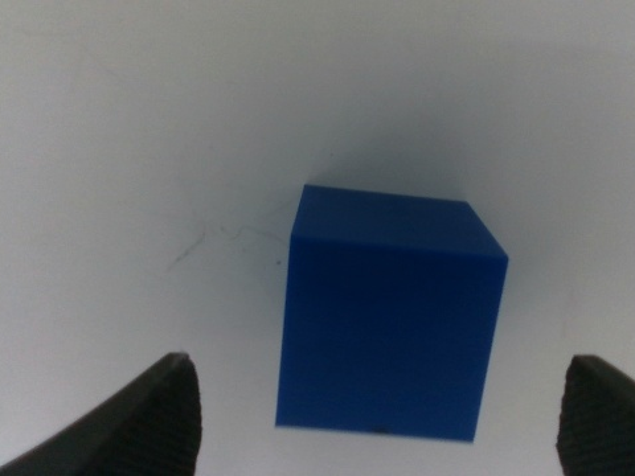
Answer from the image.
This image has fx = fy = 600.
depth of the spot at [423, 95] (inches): 6.7
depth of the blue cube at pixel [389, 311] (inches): 5.4
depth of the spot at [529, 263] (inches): 7.2
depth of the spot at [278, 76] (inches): 6.8
